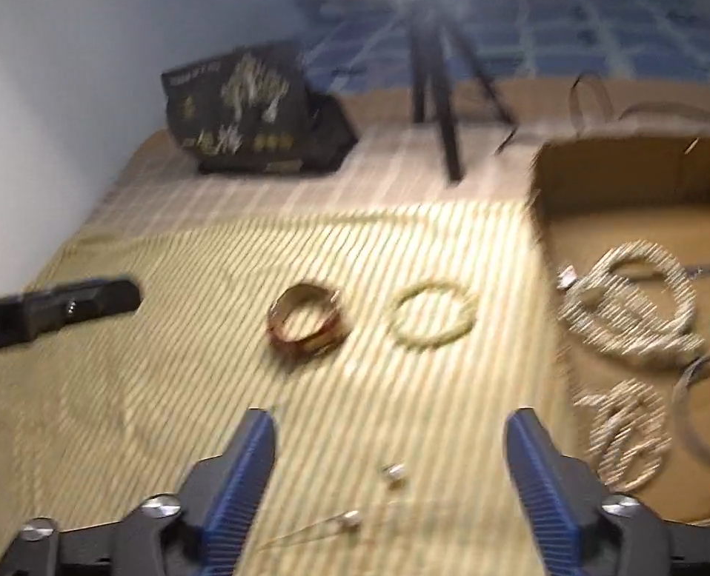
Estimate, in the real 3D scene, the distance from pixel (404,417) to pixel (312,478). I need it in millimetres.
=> 65
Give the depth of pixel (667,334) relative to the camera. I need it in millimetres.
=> 220
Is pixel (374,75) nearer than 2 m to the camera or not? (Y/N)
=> Y
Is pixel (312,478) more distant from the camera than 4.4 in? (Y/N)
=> Y
